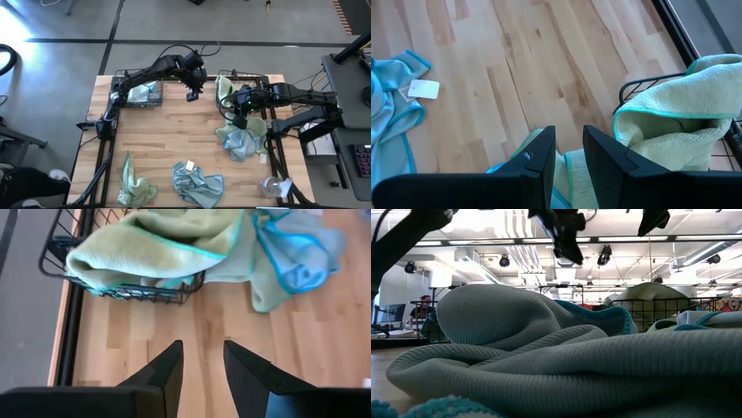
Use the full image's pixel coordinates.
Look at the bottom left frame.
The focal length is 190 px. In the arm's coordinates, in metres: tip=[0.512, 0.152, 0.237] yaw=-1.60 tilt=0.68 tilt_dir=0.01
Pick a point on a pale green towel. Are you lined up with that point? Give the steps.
Pale green towel: pixel (156, 246)
Spot straight below the gripper: (196, 369)
Gap right in the image ≈ -0.050 m
Gap up in the image ≈ 0.136 m
Image right, in the arm's axes = (cos(yaw), sin(yaw)) = (cos(-1.60), sin(-1.60)) = (-0.029, -1.000)
Image up, in the arm's axes = (-sin(yaw), cos(yaw)) = (1.000, -0.029)
Move = gap right × image right + gap up × image up = -0.050 × (-0.029, -1.000) + 0.136 × (1.000, -0.029) = (0.137, 0.046) m
New position = tip + move = (0.512, 0.152) + (0.137, 0.046) = (0.649, 0.198) m
Length of the move = √(0.137² + 0.046²) = 0.145 m
Lined up (within 0.02 m)? 0.145 ≥ 0.02, so no
